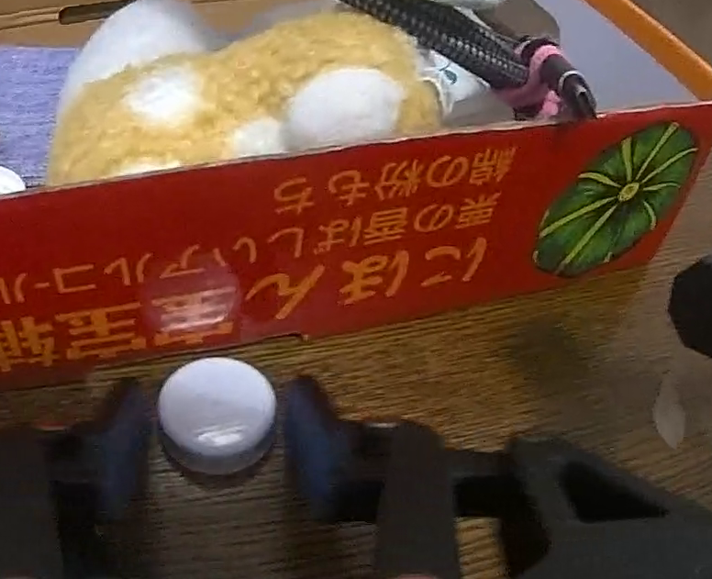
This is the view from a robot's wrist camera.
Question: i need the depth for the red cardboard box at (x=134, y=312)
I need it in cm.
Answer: Approx. 15.2 centimeters

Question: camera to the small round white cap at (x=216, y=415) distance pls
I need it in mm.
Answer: Approx. 159 millimeters

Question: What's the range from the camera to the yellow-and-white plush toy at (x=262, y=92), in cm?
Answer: Approx. 14.4 centimeters

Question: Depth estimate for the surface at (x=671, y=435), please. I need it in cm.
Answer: Approx. 18.5 centimeters

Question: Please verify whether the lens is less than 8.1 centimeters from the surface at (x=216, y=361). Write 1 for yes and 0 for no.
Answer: 0

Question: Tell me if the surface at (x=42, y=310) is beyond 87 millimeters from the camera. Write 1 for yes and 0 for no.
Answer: 1

